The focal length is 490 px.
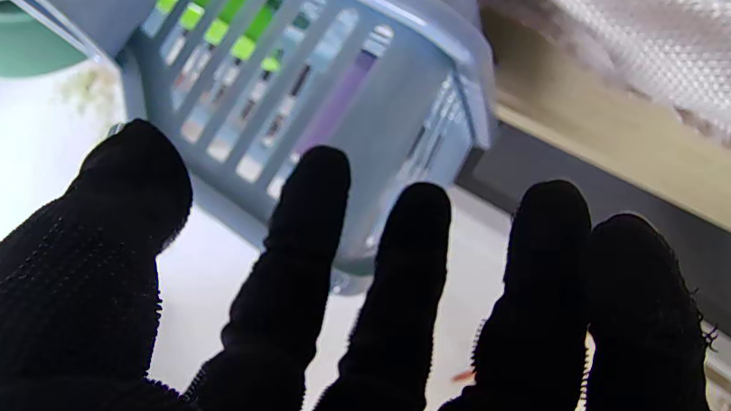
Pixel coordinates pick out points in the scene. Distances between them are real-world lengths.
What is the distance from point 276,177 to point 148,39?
109mm

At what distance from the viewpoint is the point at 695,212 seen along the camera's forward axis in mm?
505

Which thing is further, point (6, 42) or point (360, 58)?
point (6, 42)

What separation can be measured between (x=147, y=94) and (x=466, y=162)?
18.28 inches

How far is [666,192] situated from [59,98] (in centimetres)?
97.2

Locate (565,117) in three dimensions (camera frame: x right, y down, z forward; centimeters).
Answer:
(18.4, -8.1, 46.2)

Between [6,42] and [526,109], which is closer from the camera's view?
[6,42]

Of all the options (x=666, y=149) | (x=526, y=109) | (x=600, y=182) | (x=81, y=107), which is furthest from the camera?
(x=81, y=107)

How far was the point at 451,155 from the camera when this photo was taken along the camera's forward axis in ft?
1.382

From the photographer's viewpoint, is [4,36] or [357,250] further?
[4,36]

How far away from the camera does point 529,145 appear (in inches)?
24.23

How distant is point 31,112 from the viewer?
35.31 inches

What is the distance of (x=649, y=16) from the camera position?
0.226m

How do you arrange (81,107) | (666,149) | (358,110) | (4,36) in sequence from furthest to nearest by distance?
1. (81,107)
2. (666,149)
3. (4,36)
4. (358,110)

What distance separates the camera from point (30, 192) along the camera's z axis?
0.883 m

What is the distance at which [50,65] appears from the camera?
1.017ft

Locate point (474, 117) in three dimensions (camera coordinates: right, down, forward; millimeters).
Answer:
(77, -62, 351)

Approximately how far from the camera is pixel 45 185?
878mm

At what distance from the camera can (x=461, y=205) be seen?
0.645m

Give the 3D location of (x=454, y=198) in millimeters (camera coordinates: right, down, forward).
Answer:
(114, -10, 649)

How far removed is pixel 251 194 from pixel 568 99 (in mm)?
293

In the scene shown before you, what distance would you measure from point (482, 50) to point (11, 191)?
38.17 inches

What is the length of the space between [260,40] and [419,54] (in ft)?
0.264
